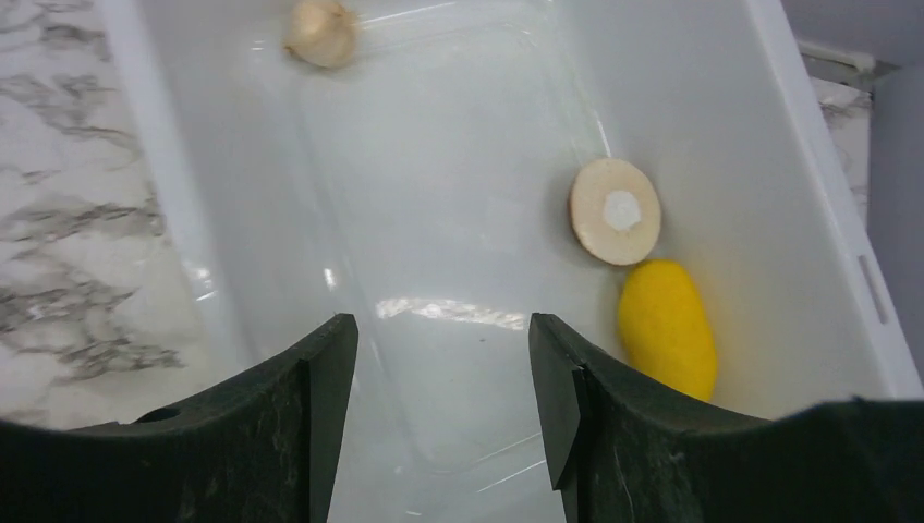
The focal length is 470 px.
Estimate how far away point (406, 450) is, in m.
0.330
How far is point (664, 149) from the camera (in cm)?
34.4
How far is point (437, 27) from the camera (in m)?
0.364
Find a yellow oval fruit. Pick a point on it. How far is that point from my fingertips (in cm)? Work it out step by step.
Where the fingertips would meet: pixel (443, 323), depth ≈ 14.9 cm
Yellow oval fruit: pixel (665, 332), depth ≈ 32.9 cm
Forward = object depth - fingertip depth = 32.9 - 14.9 = 18.0 cm
Right of the fingertips ≈ 14.6 cm
Down from the fingertips ≈ 2.9 cm
Total distance = √(forward² + right² + down²) = √(18.0² + 14.6² + 2.9²) = 23.4 cm
